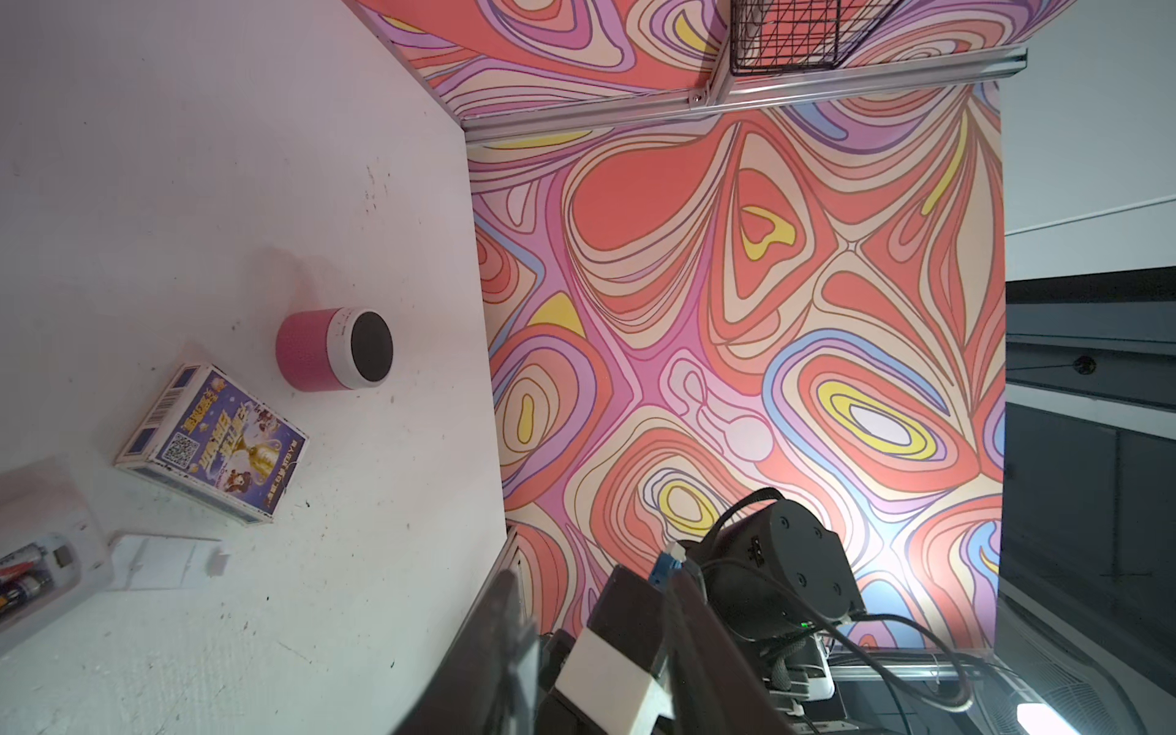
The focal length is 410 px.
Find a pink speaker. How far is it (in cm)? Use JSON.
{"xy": [332, 348], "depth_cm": 30.0}
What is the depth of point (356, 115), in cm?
41.9
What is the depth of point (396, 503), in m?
0.442
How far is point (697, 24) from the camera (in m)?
0.572
